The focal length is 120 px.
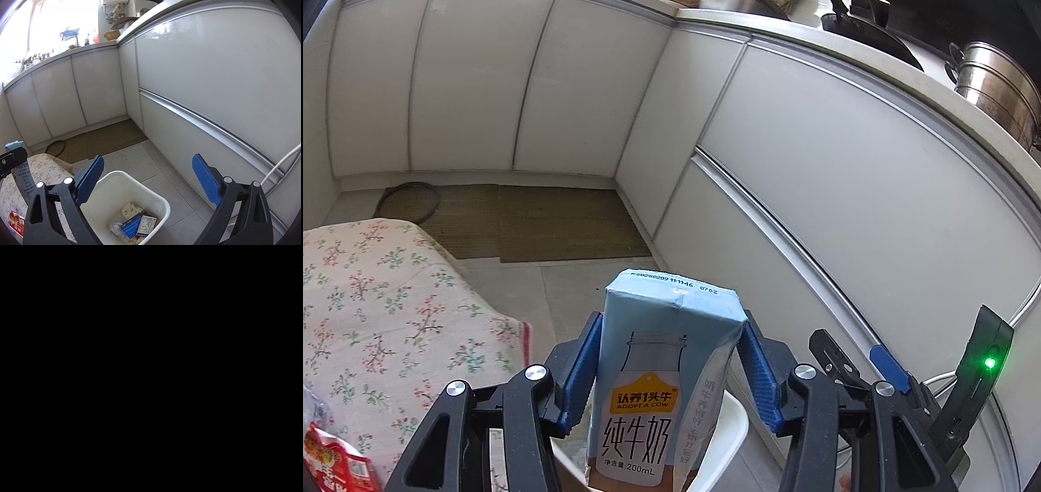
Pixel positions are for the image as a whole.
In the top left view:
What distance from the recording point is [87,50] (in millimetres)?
679

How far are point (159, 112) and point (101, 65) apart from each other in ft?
2.188

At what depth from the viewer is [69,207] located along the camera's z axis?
0.129 ft

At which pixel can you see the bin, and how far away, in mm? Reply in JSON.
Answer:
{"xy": [132, 181], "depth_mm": 305}

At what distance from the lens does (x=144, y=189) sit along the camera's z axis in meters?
0.278

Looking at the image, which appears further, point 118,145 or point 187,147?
point 118,145

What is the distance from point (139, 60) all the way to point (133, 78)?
158 millimetres

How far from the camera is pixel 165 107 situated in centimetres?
44.3

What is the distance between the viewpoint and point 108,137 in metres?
0.935

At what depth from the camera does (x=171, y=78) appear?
0.362m

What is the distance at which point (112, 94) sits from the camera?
95.5 cm

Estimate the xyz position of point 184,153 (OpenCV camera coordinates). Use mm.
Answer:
(137, 113, 423)

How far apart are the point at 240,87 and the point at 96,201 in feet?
1.628

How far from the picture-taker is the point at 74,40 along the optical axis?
82.0 cm

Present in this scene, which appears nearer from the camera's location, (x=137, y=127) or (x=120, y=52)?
(x=120, y=52)

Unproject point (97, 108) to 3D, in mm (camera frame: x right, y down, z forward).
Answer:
(-446, -139, 947)

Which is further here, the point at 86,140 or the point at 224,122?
the point at 86,140

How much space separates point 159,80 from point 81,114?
78.2 cm
